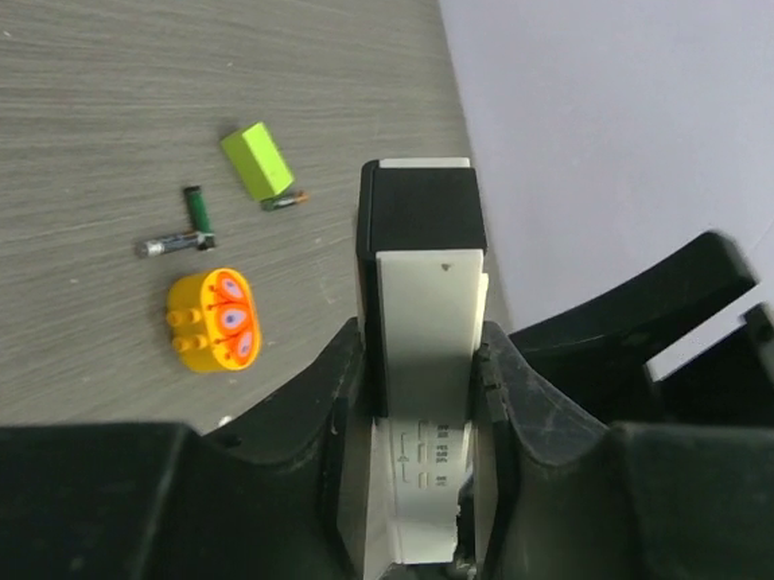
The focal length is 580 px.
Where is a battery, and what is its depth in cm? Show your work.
Location: (158, 246)
Edge pixels: (136, 251), (203, 236)
Span in pixels = √((203 − 136)² + (251 − 236)²) = 69 px
Physical span ≈ 4.2 cm
Distance from the camera = focal length × physical span / span in pixels = 580 × 4.2 / 69 = 35.3 cm
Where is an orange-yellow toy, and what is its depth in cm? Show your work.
Location: (213, 320)
Edge pixels: (202, 274), (223, 370)
Span in pixels = √((223 − 202)² + (370 − 274)²) = 98 px
Physical span ≈ 5.9 cm
Distance from the camera = focal length × physical span / span in pixels = 580 × 5.9 / 98 = 34.9 cm
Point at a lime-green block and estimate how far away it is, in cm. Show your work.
Location: (249, 146)
Edge pixels: (240, 130), (275, 194)
Span in pixels = √((275 − 240)² + (194 − 130)²) = 73 px
Physical span ≈ 5.0 cm
Distance from the camera = focal length × physical span / span in pixels = 580 × 5.0 / 73 = 39.7 cm
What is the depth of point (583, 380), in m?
0.202
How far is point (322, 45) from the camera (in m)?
0.544
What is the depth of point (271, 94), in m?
0.471
